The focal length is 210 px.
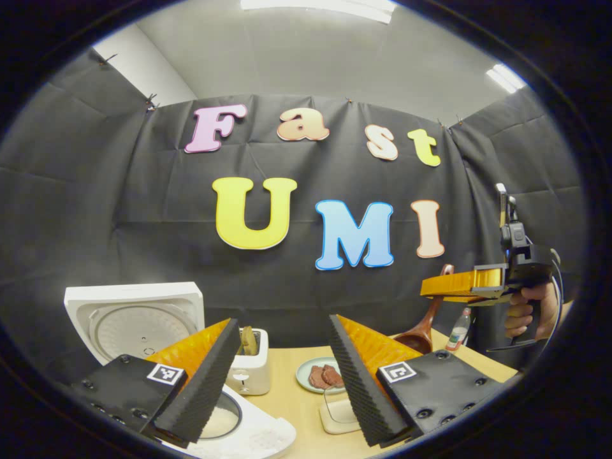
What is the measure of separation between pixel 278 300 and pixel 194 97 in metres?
2.926

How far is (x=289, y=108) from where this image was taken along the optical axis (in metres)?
0.926

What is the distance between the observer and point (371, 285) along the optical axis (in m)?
0.862

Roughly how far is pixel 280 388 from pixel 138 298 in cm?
55.7

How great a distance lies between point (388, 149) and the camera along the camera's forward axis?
0.940 meters

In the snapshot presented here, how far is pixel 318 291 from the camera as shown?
829 millimetres

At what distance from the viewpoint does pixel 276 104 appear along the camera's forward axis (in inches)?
36.33

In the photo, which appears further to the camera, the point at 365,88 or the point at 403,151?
the point at 365,88

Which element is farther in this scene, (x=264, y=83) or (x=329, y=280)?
(x=264, y=83)

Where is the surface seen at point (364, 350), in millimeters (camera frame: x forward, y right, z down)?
(93, 36, 77)

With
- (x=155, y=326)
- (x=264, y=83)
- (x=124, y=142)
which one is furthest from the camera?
(x=264, y=83)

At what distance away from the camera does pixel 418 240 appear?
91.0 centimetres

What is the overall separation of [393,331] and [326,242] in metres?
0.645

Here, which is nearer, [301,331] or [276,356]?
[276,356]

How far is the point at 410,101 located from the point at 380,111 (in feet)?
5.636

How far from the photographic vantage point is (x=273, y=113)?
35.80 inches

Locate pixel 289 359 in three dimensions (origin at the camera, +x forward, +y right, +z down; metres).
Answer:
(0.648, -0.046, 0.578)

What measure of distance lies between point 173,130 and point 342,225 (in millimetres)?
1042

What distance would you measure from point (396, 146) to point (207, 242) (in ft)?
3.568

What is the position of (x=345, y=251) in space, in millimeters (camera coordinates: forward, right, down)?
(866, 174, 107)

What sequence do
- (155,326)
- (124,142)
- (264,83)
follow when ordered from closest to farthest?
(155,326) < (124,142) < (264,83)

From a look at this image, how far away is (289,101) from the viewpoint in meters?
0.935

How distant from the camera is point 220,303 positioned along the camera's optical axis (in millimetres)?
745
